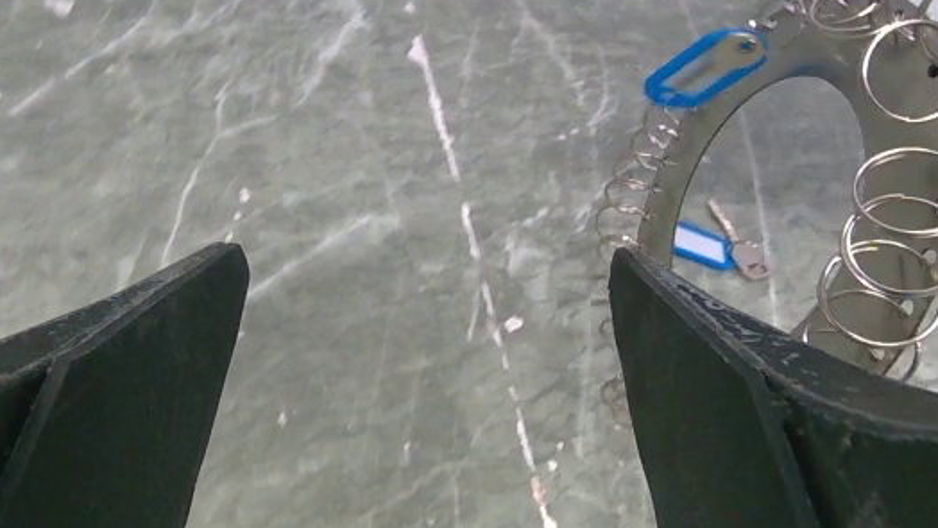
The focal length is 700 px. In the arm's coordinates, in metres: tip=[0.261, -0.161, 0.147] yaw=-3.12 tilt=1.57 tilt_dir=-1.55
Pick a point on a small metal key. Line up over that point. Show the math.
Small metal key: at (747, 253)
Going straight down, the gripper lands at: (332, 466)
Gap right in the picture ≈ 0.206 m
Gap up in the picture ≈ 0.133 m
Picture right, in the arm's axes = (cos(yaw), sin(yaw)) = (cos(-3.12), sin(-3.12)) = (-1.000, -0.022)
Picture up, in the arm's axes = (-sin(yaw), cos(yaw)) = (0.022, -1.000)
Move = gap right × picture right + gap up × picture up = 0.206 × (-1.000, -0.022) + 0.133 × (0.022, -1.000) = (-0.203, -0.138) m
Target = tip + move = (0.261, -0.161) + (-0.203, -0.138) = (0.058, -0.299) m
Length of the move = √((-0.203)² + (-0.138)²) = 0.245 m
Lined up before moving (within 0.02 m)? 0.245 ≥ 0.02, so no
